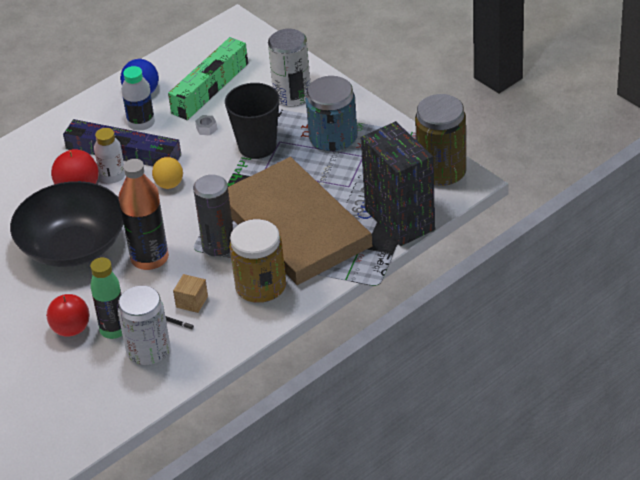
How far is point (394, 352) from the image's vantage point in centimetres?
227.2

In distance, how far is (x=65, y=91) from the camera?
4.464 m

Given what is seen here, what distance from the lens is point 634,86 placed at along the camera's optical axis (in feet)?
13.964

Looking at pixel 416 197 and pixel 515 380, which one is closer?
pixel 515 380

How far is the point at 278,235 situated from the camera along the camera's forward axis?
276.8 cm

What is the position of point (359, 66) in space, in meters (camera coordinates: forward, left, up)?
(4.463, -0.095, 0.419)

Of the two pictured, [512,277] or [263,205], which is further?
[263,205]

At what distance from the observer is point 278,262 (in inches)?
109.40

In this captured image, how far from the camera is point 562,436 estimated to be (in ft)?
8.879

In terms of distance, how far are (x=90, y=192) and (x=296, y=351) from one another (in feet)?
3.098

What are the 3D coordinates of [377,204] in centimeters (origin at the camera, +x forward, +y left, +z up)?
(289.8, -9.0, 5.6)

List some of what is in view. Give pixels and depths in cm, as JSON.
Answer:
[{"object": "jar", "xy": [143, 325], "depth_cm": 267.7}, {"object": "box", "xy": [208, 78], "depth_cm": 315.0}]

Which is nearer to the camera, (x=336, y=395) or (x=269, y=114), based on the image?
(x=336, y=395)

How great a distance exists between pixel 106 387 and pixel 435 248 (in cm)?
141.2

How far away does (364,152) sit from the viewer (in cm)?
285.7

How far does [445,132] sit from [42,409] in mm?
760

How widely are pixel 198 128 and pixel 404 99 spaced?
4.355ft

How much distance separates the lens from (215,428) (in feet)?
12.031
